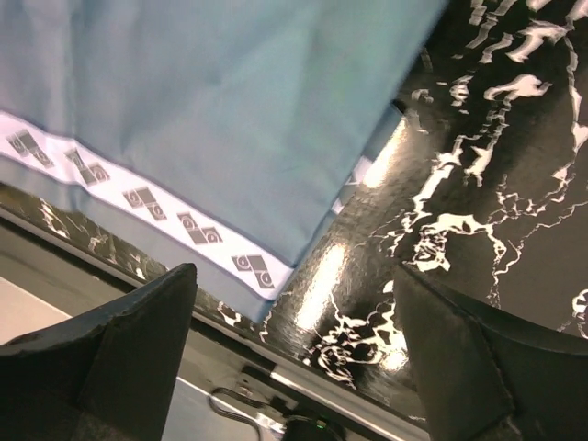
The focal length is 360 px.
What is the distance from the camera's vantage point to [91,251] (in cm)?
38.2

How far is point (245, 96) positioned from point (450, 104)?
11.4cm

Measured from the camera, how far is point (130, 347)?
3.53 inches

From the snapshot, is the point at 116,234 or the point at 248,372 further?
the point at 248,372

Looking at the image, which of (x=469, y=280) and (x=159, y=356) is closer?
(x=159, y=356)

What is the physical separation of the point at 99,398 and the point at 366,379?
29.1 centimetres

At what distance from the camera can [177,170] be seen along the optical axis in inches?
10.50

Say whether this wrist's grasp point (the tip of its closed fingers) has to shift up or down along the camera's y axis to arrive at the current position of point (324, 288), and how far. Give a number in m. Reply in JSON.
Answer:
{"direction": "down", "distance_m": 0.030}

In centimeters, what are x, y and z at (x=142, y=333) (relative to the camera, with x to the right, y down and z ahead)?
(-4.2, 3.0, 9.7)

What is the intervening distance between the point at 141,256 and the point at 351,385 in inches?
9.37

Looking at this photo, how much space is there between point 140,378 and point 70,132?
0.25m

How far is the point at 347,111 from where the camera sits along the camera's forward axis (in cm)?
19.6

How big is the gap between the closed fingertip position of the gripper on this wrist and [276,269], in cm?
13.8

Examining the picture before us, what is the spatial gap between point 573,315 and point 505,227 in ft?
0.24

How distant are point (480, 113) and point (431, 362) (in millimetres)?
125

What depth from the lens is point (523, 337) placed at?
0.239 feet

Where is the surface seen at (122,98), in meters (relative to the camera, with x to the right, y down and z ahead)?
(-0.122, -0.087, 0.248)

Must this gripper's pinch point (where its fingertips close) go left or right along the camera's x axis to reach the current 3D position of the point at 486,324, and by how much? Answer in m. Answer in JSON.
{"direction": "right", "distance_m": 0.045}

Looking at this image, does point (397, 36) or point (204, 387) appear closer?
point (397, 36)

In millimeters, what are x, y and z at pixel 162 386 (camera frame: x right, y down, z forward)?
(-42, 50, 110)

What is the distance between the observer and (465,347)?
85 millimetres

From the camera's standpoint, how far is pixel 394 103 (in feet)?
0.60

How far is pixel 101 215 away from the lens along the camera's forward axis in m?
0.33

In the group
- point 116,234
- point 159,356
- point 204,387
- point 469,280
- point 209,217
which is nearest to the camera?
point 159,356

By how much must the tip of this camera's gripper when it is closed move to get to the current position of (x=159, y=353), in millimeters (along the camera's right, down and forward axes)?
(-40, 20, -41)

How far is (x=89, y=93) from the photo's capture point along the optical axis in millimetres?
256

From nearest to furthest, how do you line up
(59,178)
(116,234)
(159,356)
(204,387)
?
(159,356)
(59,178)
(116,234)
(204,387)
